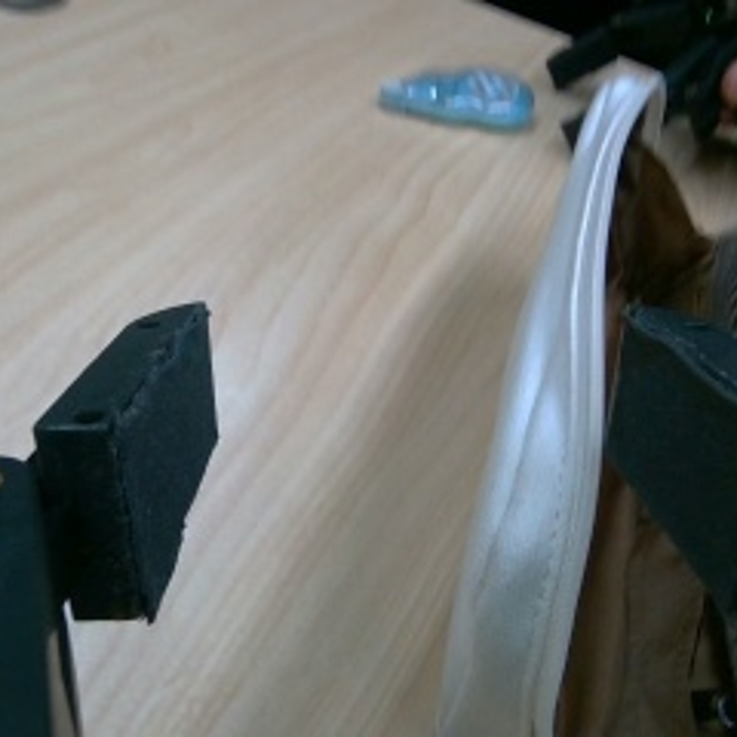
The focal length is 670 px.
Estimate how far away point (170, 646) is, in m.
0.176
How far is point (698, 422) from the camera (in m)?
0.085
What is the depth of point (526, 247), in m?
0.316
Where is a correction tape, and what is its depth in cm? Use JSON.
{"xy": [474, 96], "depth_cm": 37.6}
